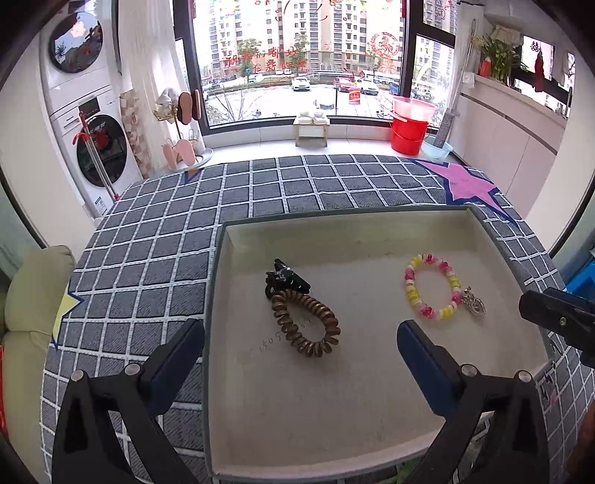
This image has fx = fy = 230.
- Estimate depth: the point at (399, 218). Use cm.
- 22.5 cm
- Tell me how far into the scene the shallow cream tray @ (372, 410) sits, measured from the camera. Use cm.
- 12.9 cm
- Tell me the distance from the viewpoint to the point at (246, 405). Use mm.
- 135 mm
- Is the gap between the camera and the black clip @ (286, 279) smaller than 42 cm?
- yep
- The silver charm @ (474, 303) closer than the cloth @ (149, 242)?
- yep
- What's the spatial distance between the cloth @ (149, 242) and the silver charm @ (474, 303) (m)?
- 0.376 m
